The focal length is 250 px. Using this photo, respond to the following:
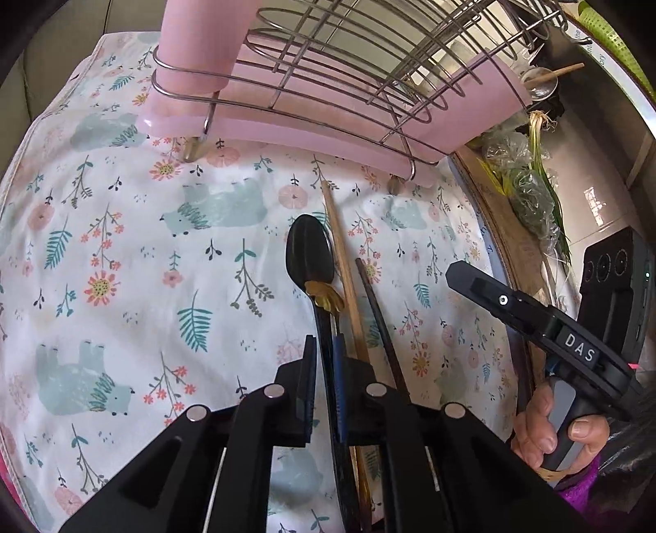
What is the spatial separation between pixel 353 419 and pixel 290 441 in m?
0.021

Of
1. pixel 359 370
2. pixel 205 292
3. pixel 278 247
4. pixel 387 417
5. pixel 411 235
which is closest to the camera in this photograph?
pixel 387 417

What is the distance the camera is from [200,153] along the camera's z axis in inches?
5.70

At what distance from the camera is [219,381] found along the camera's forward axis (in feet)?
0.359

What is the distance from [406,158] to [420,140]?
24 millimetres

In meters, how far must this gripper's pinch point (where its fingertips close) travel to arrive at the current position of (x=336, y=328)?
0.020

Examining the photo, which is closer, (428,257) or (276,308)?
(276,308)

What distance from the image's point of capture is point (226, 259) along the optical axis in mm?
134

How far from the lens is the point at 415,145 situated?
19.8 cm

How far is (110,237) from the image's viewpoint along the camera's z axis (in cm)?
9.9

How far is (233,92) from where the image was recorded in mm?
124

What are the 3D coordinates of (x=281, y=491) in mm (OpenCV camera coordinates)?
(-23, 113, 98)

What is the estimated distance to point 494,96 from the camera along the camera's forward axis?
4.85 inches

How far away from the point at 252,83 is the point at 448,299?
0.237 meters

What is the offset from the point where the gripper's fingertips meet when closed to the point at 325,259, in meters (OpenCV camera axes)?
(0.000, -0.047, 0.026)

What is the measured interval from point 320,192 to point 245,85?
0.326 ft

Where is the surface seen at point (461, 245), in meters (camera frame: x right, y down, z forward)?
(0.159, -0.040, 0.263)

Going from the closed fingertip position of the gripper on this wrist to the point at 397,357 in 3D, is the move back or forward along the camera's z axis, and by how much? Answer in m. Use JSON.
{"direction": "forward", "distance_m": 0.038}

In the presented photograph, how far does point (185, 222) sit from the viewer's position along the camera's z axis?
12.5cm

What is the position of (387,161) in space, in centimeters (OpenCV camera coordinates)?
(5.2, -9.8, 19.0)

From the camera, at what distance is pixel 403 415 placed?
65mm

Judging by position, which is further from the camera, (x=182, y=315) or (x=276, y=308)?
(x=276, y=308)

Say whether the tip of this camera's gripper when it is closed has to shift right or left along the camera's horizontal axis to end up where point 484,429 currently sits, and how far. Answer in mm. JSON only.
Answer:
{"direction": "right", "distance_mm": 48}

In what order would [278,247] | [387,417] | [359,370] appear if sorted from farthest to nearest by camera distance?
[278,247] → [359,370] → [387,417]

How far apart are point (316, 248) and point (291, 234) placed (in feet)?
0.059

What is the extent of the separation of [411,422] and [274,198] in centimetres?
14.8

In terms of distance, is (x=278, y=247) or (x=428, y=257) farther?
(x=428, y=257)
